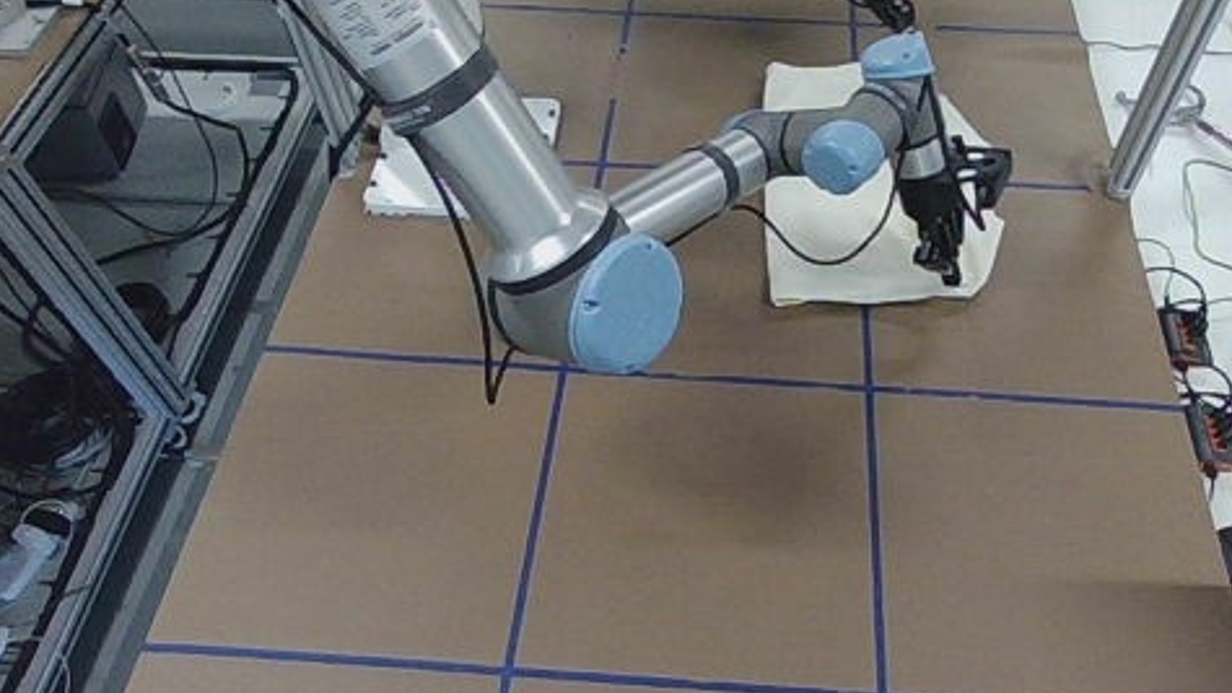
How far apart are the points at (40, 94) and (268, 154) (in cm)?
93.4
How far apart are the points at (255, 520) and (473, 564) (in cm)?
27.0
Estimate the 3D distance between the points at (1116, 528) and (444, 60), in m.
0.90
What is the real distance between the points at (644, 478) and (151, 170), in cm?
210.1
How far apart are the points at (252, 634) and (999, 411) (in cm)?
92.4
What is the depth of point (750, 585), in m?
1.08
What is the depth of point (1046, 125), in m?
1.55
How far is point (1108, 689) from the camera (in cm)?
101.6
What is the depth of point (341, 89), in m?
1.40
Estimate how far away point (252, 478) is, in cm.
115.8
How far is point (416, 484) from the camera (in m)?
1.16
